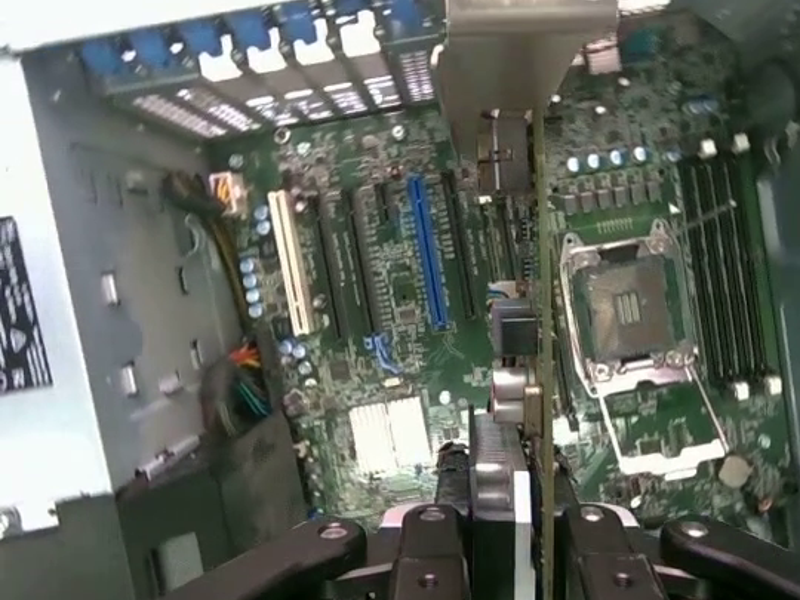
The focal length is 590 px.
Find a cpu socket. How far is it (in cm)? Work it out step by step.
Position in the image: (624, 288)
Endpoints: (616, 242), (639, 384)
Size in the image = sqrt((639 - 616)^2 + (384 - 242)^2) = 144 px
Physical size: about 8.8 cm
Depth = focal length * physical size / size in the image = 590 * 8.8 / 144 = 36.1 cm
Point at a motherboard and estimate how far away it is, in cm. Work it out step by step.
Position in the image: (380, 261)
Endpoints: (276, 398), (764, 263)
Size in the image = sqrt((764 - 276)^2 + (398 - 263)^2) = 506 px
Physical size: about 31.2 cm
Depth = focal length * physical size / size in the image = 590 * 31.2 / 506 = 36.4 cm
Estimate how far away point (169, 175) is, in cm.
29.5
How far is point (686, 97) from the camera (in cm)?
35.5
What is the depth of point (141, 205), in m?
0.273
